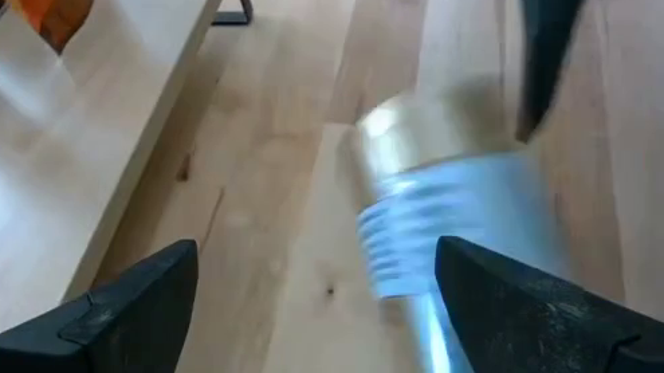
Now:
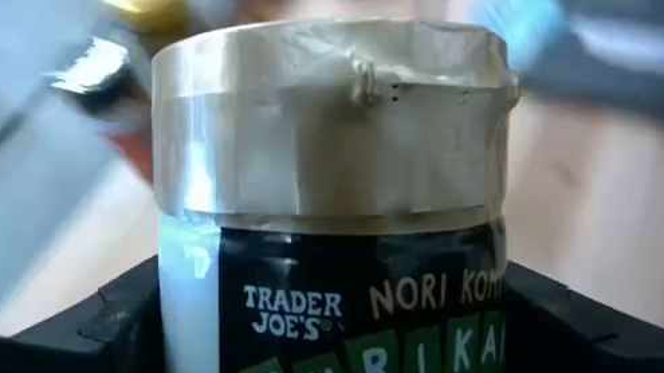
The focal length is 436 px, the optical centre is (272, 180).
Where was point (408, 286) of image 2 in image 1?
moved
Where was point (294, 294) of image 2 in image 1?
moved
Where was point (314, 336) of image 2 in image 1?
moved
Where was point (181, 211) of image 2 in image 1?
moved
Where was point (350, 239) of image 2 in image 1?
moved
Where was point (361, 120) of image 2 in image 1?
moved
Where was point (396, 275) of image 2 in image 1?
moved
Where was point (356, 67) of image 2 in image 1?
moved
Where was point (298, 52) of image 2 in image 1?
moved
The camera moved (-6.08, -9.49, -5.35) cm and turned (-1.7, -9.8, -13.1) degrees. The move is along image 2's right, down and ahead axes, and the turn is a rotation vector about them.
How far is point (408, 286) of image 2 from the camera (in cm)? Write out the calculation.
Match in image 1: it moved, so can't triangulate
Depth ≈ 6.1 cm
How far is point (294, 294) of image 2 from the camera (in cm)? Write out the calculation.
Match in image 1: it moved, so can't triangulate
Depth ≈ 6.1 cm
